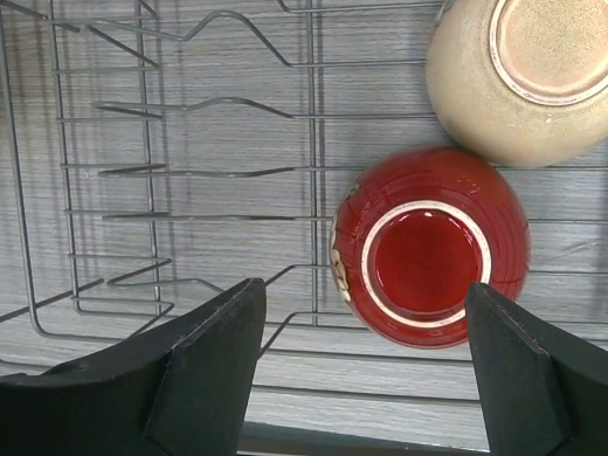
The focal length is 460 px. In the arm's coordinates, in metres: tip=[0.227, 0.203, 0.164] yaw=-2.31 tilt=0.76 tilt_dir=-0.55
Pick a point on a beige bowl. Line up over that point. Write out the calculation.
Beige bowl: at (545, 47)
Going straight down, the gripper lands at: (388, 261)
Error right in the image ≈ 0.064 m
Error up in the image ≈ 0.093 m
Image right, in the arm's axes = (cos(yaw), sin(yaw)) = (cos(-2.31), sin(-2.31)) = (-0.674, -0.739)
Image up, in the arm's axes = (-sin(yaw), cos(yaw)) = (0.739, -0.674)
Move = error right × image right + error up × image up = 0.064 × (-0.674, -0.739) + 0.093 × (0.739, -0.674) = (0.026, -0.110) m
Target = tip + move = (0.227, 0.203) + (0.026, -0.110) = (0.253, 0.093) m
Length of the move = √(0.026² + (-0.110)²) = 0.113 m
Already lined up (within 0.02 m)? 0.113 ≥ 0.02, so no
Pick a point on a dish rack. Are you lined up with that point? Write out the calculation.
Dish rack: at (197, 105)
Going straight down, the gripper lands at: (388, 261)
Error right in the image ≈ -0.139 m
Error up in the image ≈ 0.084 m
Image right, in the arm's axes = (cos(yaw), sin(yaw)) = (cos(-2.31), sin(-2.31)) = (-0.674, -0.739)
Image up, in the arm's axes = (-sin(yaw), cos(yaw)) = (0.739, -0.674)
Move = error right × image right + error up × image up = -0.139 × (-0.674, -0.739) + 0.084 × (0.739, -0.674) = (0.156, 0.046) m
Target = tip + move = (0.227, 0.203) + (0.156, 0.046) = (0.383, 0.249) m
Length of the move = √(0.156² + 0.046²) = 0.163 m
Lined up (within 0.02 m)? 0.163 ≥ 0.02, so no
